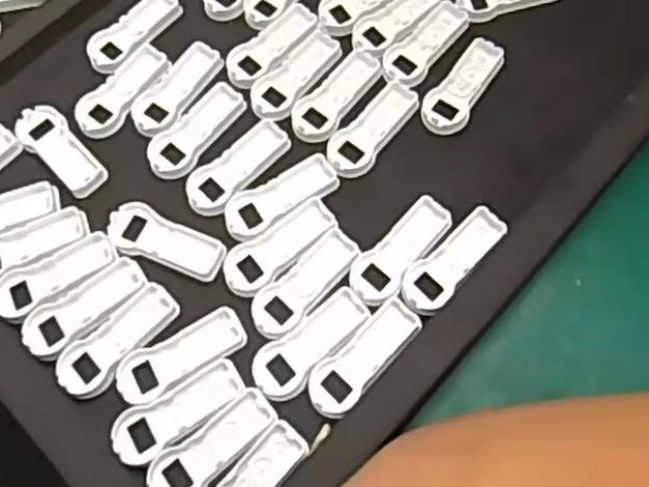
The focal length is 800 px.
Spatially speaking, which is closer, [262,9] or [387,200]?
[387,200]

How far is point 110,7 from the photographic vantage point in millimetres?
426

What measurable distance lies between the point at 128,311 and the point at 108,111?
107 millimetres

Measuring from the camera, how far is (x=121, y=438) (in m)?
0.35

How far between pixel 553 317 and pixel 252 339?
0.447ft

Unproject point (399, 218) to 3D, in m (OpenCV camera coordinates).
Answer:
(0.035, -0.013, 0.374)

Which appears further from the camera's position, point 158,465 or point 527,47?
point 527,47

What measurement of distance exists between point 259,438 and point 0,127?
0.20 m

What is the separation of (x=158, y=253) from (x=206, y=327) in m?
0.04

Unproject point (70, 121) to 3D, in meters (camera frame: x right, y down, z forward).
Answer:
(-0.128, -0.063, 0.405)

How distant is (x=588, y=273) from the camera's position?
37.3cm

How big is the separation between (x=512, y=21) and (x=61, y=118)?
241 millimetres

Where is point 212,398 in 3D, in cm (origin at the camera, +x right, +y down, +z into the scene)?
(-4.6, 6.3, 35.4)

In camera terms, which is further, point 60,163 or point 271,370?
point 60,163

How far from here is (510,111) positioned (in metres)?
0.39

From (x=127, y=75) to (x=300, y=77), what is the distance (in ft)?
0.30

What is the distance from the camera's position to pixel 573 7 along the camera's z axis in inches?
15.92

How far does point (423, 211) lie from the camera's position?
37.2 cm

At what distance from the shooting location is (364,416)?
34.0 centimetres

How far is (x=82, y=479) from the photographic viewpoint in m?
0.34

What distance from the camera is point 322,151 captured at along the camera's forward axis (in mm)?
388
